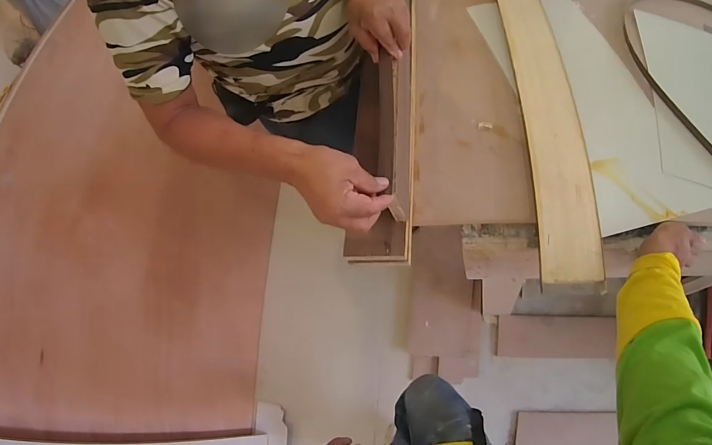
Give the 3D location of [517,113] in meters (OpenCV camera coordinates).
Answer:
(0.284, -0.204, 0.633)

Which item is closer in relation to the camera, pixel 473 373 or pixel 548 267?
pixel 548 267

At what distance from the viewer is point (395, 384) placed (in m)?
1.294

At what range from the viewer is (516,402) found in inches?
45.91

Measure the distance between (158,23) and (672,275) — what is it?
0.726 m

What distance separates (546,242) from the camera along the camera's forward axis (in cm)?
51.3

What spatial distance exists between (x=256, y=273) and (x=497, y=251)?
1253mm

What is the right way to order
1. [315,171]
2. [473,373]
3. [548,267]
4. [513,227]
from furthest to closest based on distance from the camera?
[473,373] > [513,227] > [548,267] > [315,171]

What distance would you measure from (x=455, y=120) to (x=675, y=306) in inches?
19.00

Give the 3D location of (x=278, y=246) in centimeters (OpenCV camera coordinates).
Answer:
(-35.7, 10.4, 175.5)

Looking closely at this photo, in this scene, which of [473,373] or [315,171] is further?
[473,373]

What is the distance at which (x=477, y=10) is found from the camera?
78.5 cm

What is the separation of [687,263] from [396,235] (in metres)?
0.505

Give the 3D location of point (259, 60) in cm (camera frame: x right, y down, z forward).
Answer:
(-16.6, -28.3, 61.5)

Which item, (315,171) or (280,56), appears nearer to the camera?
(315,171)

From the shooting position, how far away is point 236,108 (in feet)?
2.670

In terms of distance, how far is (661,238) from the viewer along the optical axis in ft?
1.512

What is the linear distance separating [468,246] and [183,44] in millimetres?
531

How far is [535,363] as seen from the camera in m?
1.196

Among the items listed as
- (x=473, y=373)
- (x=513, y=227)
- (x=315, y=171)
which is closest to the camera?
(x=315, y=171)

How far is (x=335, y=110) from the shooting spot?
0.827 meters

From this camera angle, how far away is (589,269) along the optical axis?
0.478m

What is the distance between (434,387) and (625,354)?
20.24 inches
